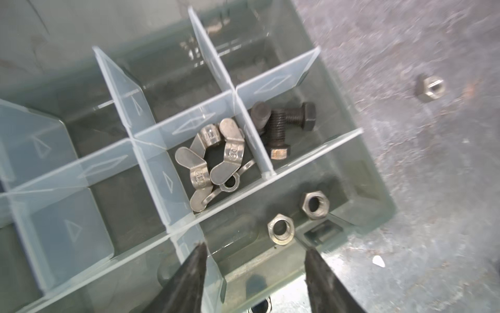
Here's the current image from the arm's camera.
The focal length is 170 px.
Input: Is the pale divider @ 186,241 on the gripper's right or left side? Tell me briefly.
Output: Relative to the end effector, the pale divider @ 186,241 falls on the left.
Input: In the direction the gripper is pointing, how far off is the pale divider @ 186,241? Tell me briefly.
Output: The approach-axis offset between the TCP and the pale divider @ 186,241 is 2.1 cm.
